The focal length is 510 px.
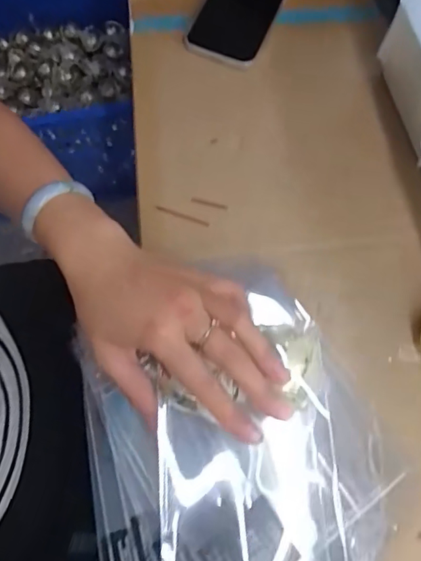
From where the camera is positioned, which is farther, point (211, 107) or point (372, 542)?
point (211, 107)

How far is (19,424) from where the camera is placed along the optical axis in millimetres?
455

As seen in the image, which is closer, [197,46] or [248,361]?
[248,361]

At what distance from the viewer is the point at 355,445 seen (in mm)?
384

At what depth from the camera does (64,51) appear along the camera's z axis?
45.80 inches

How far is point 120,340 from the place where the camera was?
1.116 feet

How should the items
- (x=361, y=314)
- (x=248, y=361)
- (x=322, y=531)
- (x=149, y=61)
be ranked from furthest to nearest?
(x=149, y=61) > (x=361, y=314) > (x=322, y=531) > (x=248, y=361)

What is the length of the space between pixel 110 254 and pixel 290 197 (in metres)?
0.169

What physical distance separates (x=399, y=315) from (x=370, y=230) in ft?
0.245

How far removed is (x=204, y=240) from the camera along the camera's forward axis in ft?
1.378

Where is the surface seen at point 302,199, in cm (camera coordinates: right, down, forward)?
(8.0, -7.2, 43.5)

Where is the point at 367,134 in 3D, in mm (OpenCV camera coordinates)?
(145, -136, 449)

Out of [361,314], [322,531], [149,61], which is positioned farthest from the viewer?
[149,61]

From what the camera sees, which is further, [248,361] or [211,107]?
[211,107]

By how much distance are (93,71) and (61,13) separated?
6.40 inches

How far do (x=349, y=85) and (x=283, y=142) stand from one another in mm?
93

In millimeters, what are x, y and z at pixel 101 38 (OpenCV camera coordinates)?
(-268, -597, 1180)

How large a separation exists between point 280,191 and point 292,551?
0.265 meters

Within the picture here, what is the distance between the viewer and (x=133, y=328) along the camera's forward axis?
0.333 m

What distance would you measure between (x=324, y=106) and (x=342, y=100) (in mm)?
19

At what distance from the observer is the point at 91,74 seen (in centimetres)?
115.2

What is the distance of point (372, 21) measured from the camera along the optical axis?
456 mm

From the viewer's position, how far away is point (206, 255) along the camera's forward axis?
417mm
